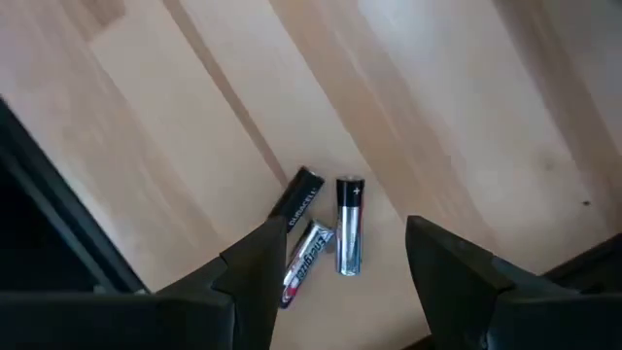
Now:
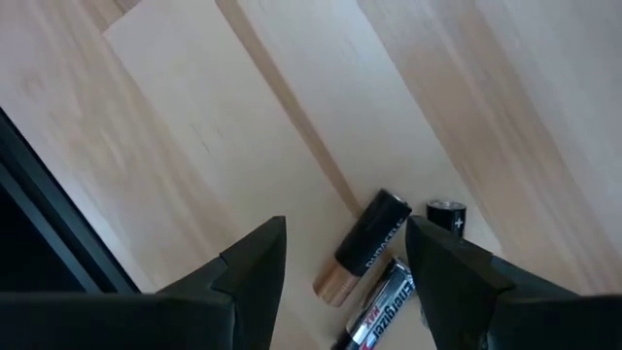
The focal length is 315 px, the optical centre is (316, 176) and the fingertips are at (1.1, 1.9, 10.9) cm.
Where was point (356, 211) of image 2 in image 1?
[284, 183]
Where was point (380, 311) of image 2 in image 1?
[300, 259]
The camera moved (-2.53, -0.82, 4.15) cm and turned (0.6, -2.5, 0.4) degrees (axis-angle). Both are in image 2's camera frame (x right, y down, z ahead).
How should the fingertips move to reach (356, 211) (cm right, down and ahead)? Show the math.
Match in image 1: (284, 183)
Lens distortion: small
Corrected for the turn = (284, 183) rotated by (-0.6, 2.5, -0.4) degrees = (298, 186)
Disparity in x = 298 - 356 = -58 px
Pixels from centre = 298 - 316 = -18 px
Depth = (focal length × move right - pixels from centre × move ahead) / disparity = (315 × (-2.53) - (-18) × 4.15) / (-58) = (-796.95 - (-74.7)) / (-58) = -722.25 / (-58) = 12.5 cm
Right of the camera = (x - centre x) × depth / focal length = (356 - 316) × 12.5 / 315 = 1.6 cm
Down from the camera = (y - centre y) × depth / focal length = (211 - 176) × 12.5 / 315 = 1.4 cm
Offset = (right, down, depth) - fingertips = (1.6, 1.4, 12.5) - (1.1, 1.9, 10.9) = (0.5, -0.5, 1.6) cm
Is that point where the fingertips would close? no
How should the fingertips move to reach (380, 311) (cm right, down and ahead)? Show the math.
Match in image 1: (300, 259)
Lens distortion: small
Corrected for the turn = (300, 259) rotated by (-0.6, 2.5, -0.4) degrees = (314, 262)
Disparity in x = 314 - 380 = -66 px
Pixels from centre = 314 - 316 = -2 px
Depth = (focal length × move right - pixels from centre × move ahead) / disparity = (315 × (-2.53) - (-2) × 4.15) / (-66) = (-796.95 - (-8.3)) / (-66) = -788.65 / (-66) = 11.9 cm
Right of the camera = (x - centre x) × depth / focal length = (380 - 316) × 11.9 / 315 = 2.4 cm
Down from the camera = (y - centre y) × depth / focal length = (311 - 176) × 11.9 / 315 = 5.1 cm
Offset = (right, down, depth) - fingertips = (2.4, 5.1, 11.9) - (1.1, 1.9, 10.9) = (1.3, 3.2, 1.0) cm
Is that point where the fingertips would close? no
